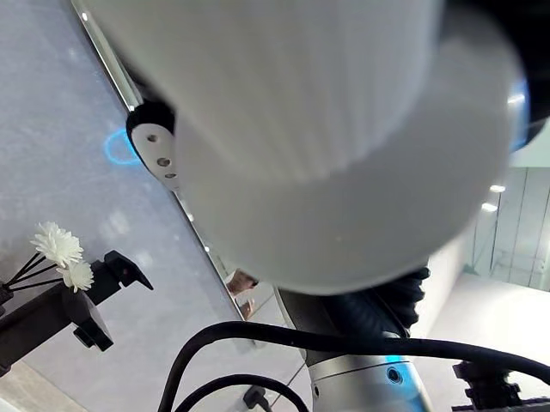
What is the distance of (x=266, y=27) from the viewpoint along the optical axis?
0.148 feet

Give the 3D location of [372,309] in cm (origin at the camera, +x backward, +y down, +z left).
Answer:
(-9.6, 3.5, -3.3)

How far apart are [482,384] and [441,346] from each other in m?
0.040

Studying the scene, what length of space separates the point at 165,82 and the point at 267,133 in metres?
0.020

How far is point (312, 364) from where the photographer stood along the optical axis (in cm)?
9.9

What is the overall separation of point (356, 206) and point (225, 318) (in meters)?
0.516

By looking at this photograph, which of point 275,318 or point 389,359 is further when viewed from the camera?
point 275,318

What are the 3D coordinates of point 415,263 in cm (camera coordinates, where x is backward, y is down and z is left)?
(-5.0, 1.0, -2.5)

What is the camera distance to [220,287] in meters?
0.486

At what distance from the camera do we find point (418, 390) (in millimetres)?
90

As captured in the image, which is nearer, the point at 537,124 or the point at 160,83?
the point at 160,83

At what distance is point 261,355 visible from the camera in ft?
1.940

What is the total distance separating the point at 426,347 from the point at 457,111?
10.9cm

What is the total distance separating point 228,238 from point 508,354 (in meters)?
0.130

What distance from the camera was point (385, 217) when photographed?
48 mm

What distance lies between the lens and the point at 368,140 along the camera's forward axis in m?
0.047

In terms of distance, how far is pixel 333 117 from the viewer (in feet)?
0.150

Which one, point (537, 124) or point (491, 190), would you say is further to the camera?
point (537, 124)

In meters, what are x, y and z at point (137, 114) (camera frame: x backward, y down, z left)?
(-0.064, -0.025, 0.036)

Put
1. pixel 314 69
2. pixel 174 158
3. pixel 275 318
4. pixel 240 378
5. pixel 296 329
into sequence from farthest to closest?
pixel 275 318 > pixel 240 378 > pixel 296 329 > pixel 174 158 > pixel 314 69

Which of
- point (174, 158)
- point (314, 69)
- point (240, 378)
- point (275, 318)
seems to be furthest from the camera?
point (275, 318)

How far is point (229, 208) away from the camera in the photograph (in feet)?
0.191

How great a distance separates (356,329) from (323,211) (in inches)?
2.37
